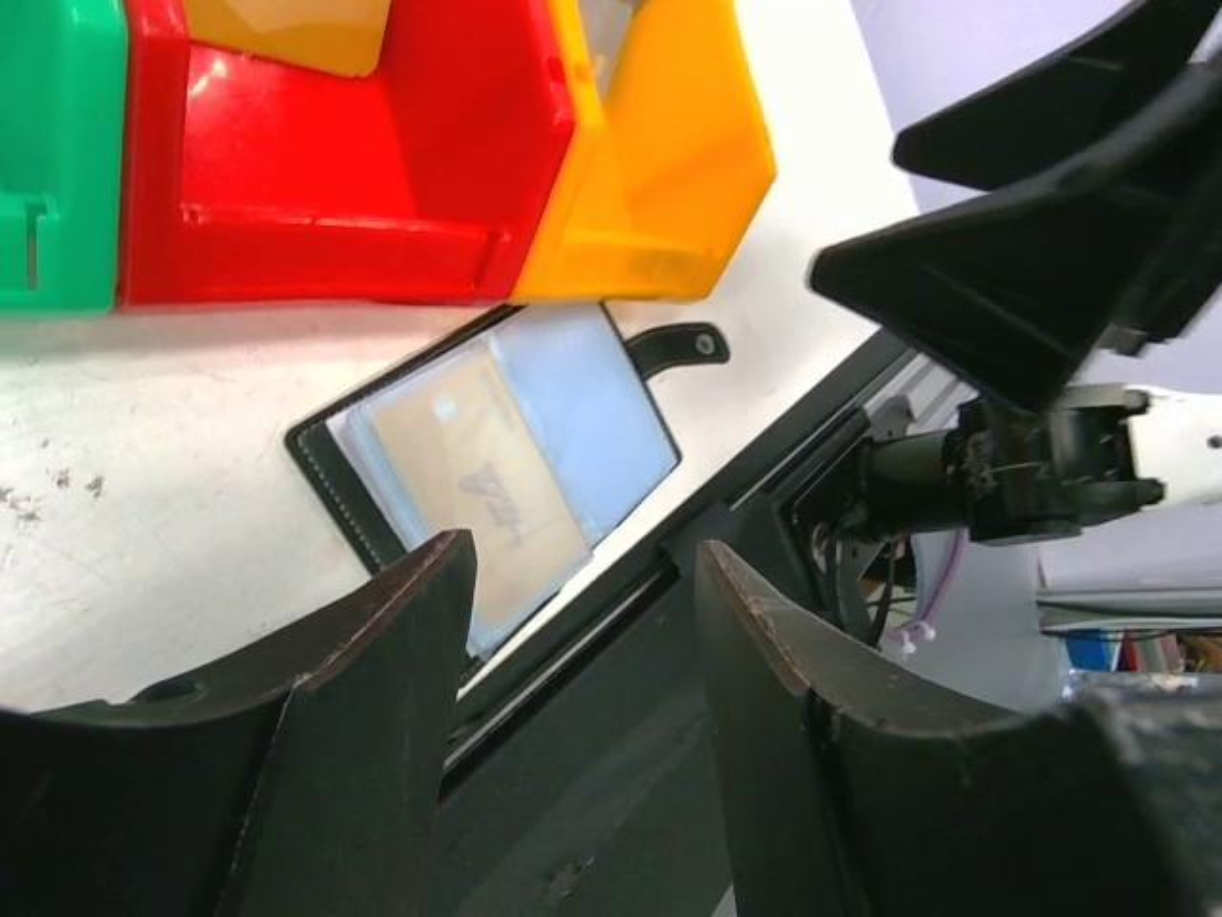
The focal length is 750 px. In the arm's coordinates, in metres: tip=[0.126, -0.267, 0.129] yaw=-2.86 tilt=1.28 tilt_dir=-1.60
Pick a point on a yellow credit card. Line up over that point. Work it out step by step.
Yellow credit card: pixel (455, 440)
Where the gripper would land: (318, 589)
Offset right in the picture ≈ 0.038 m
Offset up in the picture ≈ 0.055 m
Picture right, in the arm's axes = (cos(yaw), sin(yaw)) = (cos(-2.86), sin(-2.86)) = (-0.961, -0.278)
Picture up, in the arm's axes = (-sin(yaw), cos(yaw)) = (0.278, -0.961)
Move = offset right × picture right + offset up × picture up = 0.038 × (-0.961, -0.278) + 0.055 × (0.278, -0.961) = (-0.021, -0.063) m
Goal = tip + move = (0.126, -0.267) + (-0.021, -0.063) = (0.105, -0.330) m
Distance to move = √((-0.021)² + (-0.063)²) = 0.066 m
Already lined up (within 0.02 m)? 0.066 ≥ 0.02, so no
